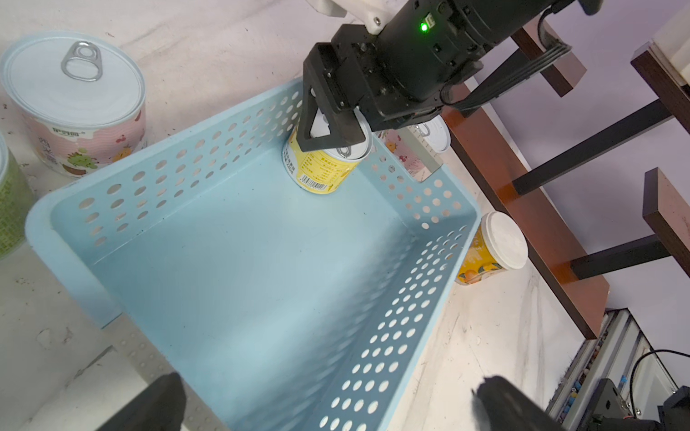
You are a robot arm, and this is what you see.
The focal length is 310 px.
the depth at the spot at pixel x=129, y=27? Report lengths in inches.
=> The depth is 11.7 in.
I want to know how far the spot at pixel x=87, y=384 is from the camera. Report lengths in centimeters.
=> About 18.3 cm.
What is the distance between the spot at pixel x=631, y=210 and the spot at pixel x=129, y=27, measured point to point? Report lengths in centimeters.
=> About 78.4 cm apart.
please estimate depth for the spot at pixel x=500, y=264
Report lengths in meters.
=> 0.344 m, roughly.
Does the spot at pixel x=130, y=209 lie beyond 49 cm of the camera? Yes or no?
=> No.
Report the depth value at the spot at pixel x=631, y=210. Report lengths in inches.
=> 22.1 in, roughly.
